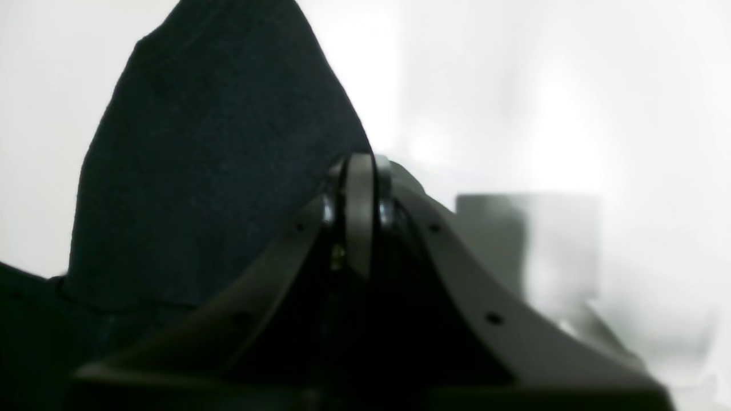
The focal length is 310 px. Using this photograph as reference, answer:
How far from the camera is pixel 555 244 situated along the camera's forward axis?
9.8 centimetres

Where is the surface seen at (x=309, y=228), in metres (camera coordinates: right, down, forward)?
(-0.015, 0.006, 0.086)

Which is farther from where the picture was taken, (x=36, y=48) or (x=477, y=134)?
(x=36, y=48)

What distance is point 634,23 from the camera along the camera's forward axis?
8.8 centimetres

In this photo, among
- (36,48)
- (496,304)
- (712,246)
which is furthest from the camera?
(36,48)

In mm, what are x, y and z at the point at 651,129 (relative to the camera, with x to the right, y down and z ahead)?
(81, -22, 88)

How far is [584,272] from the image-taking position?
0.315 ft

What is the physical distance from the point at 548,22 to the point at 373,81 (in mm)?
57

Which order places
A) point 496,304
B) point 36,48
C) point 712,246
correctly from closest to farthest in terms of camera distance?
point 496,304
point 712,246
point 36,48

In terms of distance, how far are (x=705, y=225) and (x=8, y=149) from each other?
1.088ft

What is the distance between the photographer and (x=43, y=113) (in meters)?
0.174

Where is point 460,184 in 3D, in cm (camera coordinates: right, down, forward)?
(3.2, -0.7, 10.6)

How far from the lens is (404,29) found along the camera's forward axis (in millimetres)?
108

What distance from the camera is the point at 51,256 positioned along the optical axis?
172mm

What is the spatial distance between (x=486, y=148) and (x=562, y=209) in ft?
0.098

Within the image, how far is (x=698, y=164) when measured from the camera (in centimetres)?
8.5

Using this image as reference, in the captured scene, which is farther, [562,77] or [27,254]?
[27,254]

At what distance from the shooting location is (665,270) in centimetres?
8.9

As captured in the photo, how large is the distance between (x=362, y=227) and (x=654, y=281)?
0.283ft

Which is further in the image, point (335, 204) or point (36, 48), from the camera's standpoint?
point (36, 48)

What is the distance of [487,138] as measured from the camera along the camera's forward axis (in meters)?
0.102

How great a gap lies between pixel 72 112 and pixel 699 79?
0.262 meters
